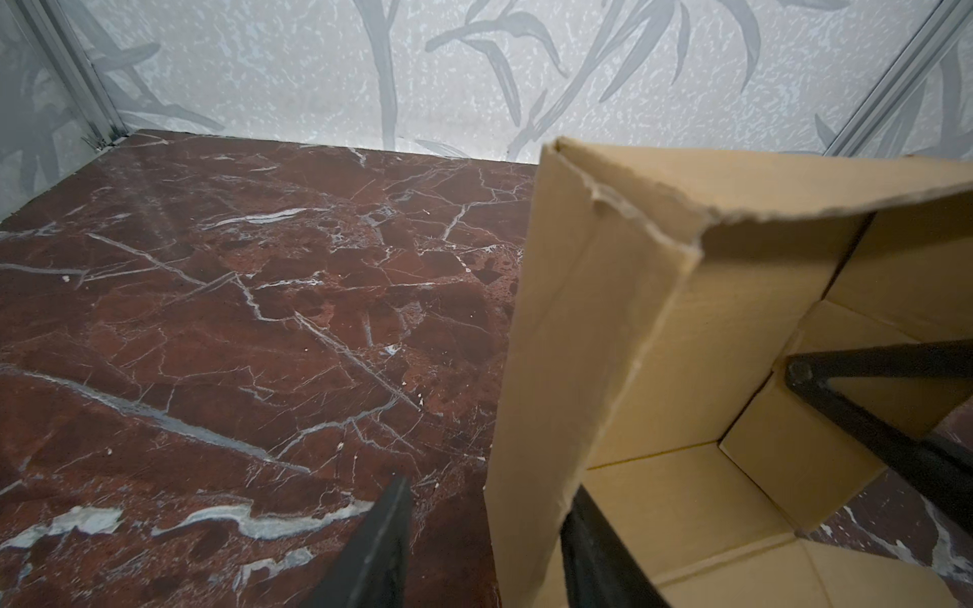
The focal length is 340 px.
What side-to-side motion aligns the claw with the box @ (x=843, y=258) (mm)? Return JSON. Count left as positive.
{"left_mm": -156}
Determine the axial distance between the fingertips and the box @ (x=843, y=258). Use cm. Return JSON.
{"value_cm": 7.6}
